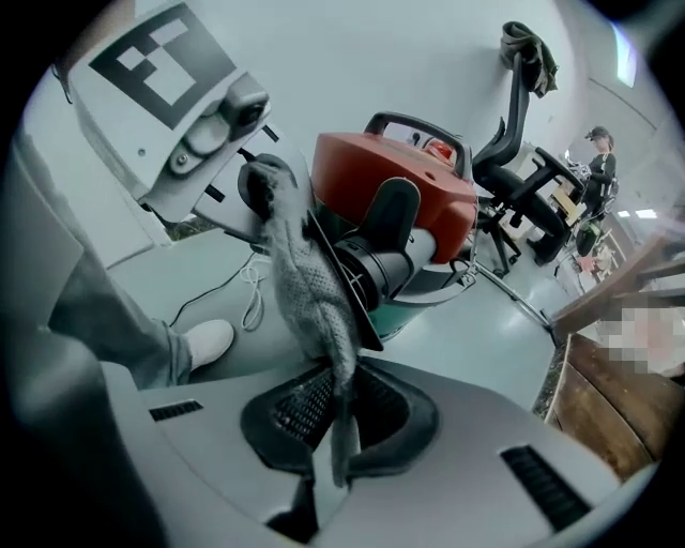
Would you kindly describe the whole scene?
A wide, rounded view shows a gripper holding a piece of textured grey material in front of a machine with a carrying handle. Someone's leg and shoe are visible on the left, beside a device with a square black-and-white marker. In the background there are an office chair with something draped over its top and a person wearing a cap.
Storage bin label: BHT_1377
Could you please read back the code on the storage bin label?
BHT_1377
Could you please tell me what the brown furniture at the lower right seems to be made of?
Wood
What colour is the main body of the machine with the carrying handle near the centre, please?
It is mostly a dull orange-red.
What depth would a depth sensor at the camera report for the spot seen at (305, 290)? Reply in plain English.
The camera is 9.3 cm from the spot seen at (305, 290).
